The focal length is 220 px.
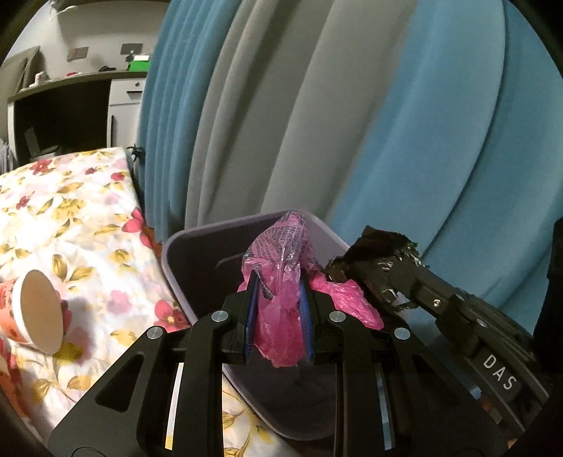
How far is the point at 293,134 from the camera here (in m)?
0.288

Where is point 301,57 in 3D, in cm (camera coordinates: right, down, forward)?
(3.5, -24.9, 24.9)

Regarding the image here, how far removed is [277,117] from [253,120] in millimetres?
40

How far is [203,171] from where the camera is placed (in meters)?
0.398

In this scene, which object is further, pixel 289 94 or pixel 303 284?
pixel 289 94

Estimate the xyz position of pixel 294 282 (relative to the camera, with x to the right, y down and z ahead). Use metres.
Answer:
(0.008, 0.029, 0.104)

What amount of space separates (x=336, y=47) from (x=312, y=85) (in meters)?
0.068

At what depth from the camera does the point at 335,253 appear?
0.306 metres

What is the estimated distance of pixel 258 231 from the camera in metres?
0.295

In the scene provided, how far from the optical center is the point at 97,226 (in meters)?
0.212

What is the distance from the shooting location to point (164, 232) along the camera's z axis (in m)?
0.646

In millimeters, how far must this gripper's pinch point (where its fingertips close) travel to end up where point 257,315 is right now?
38

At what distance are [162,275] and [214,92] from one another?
31.7 cm

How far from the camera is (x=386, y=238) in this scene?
0.435 ft

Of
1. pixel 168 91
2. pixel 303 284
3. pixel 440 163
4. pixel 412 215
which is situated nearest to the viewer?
pixel 303 284

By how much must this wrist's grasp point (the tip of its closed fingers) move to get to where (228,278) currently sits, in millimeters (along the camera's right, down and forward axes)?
(-75, 47, 178)

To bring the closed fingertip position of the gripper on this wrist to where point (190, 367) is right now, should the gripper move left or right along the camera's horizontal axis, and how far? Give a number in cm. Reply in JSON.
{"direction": "left", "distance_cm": 2.7}

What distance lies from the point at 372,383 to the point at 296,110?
12.01 inches

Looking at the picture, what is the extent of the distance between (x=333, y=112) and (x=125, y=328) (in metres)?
0.348

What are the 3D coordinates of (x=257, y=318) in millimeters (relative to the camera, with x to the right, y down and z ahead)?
(-10, 46, 96)

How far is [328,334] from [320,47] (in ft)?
1.020

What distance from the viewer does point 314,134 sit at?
279 millimetres

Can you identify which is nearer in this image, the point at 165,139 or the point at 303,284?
the point at 303,284

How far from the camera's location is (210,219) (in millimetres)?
427

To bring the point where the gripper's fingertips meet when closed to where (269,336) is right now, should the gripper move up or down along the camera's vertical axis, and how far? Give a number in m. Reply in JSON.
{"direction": "down", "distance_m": 0.020}

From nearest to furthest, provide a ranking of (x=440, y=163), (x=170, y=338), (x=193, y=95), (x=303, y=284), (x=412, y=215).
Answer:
1. (x=170, y=338)
2. (x=303, y=284)
3. (x=440, y=163)
4. (x=412, y=215)
5. (x=193, y=95)

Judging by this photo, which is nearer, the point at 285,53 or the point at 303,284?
the point at 303,284
